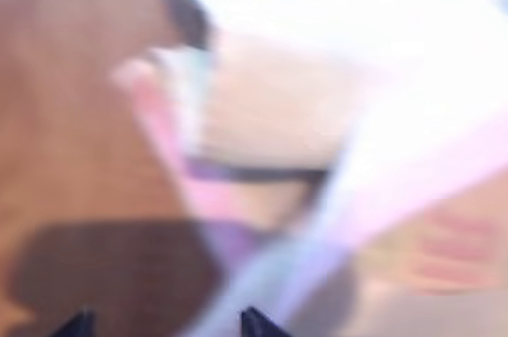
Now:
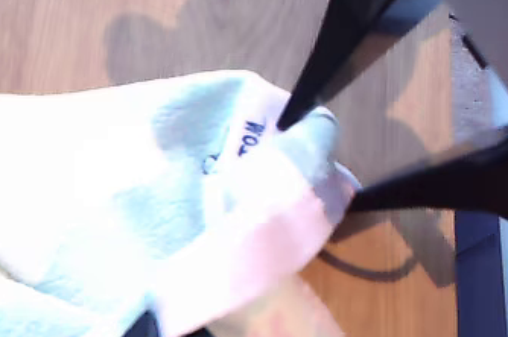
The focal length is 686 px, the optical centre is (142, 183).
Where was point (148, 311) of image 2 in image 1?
moved
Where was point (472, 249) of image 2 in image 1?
out of view
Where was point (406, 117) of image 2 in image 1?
out of view
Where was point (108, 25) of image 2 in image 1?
out of view
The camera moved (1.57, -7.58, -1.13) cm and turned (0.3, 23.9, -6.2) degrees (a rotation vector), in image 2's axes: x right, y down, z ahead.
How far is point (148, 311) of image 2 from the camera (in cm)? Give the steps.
Same point in image 1: it moved, so can't triangulate
Estimated depth ≈ 13.0 cm
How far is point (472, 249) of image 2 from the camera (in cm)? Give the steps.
Same point in image 1: out of view, so can't triangulate
Estimated depth ≈ 27.9 cm
